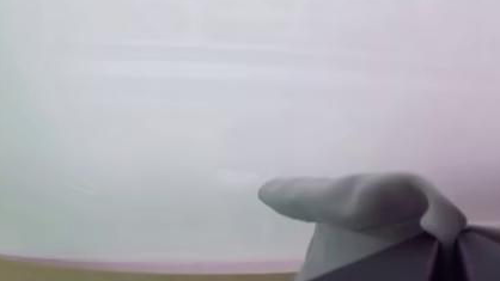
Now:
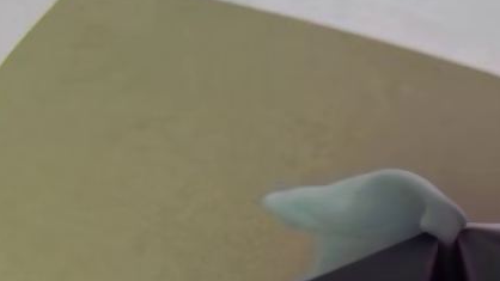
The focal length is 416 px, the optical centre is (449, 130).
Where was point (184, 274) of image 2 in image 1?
out of view
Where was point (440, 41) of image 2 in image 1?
[263, 252]
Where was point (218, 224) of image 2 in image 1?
out of view
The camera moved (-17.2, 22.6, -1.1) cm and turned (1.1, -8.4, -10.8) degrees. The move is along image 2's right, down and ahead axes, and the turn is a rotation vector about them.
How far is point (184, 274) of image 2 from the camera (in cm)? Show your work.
Match in image 1: out of view, so can't triangulate
Estimated depth ≈ 20.0 cm
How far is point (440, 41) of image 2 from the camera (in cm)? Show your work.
Match in image 1: (263, 252)
Lens distortion: too large to triangulate
Estimated depth ≈ 49.0 cm
